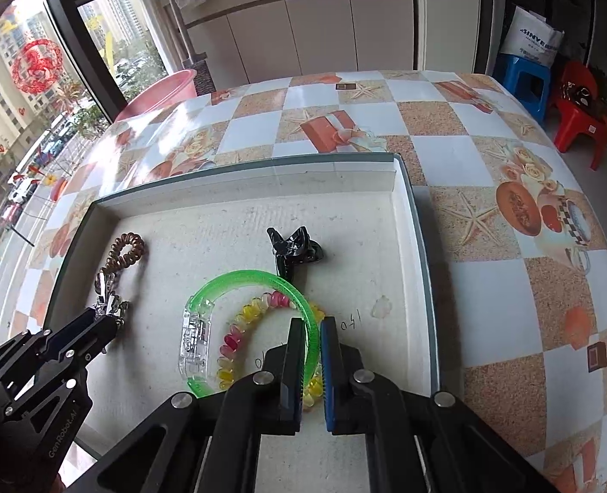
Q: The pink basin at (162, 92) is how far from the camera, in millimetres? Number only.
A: 903
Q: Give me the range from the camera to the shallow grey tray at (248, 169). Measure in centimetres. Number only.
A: 17.8
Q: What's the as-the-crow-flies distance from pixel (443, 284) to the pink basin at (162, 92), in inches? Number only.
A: 49.7
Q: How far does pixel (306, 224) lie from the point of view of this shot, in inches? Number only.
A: 7.0
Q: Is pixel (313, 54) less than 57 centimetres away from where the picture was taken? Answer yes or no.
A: no
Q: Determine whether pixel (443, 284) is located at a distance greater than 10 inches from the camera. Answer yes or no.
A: no
